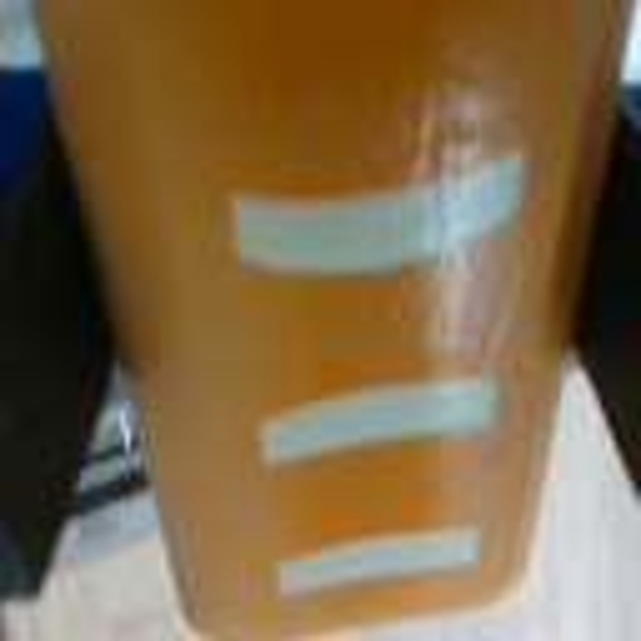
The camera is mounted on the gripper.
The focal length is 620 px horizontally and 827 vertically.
what is distance between the spot at (27, 613) and the spot at (563, 508)
Answer in mm. No need to be exact.

About 289 millimeters

How far from the camera would you say the spot at (623, 523) is in mm? No need to be exact.

About 356 millimeters

Is the spot at (27, 613) less than 800 millimeters from the camera?

Yes

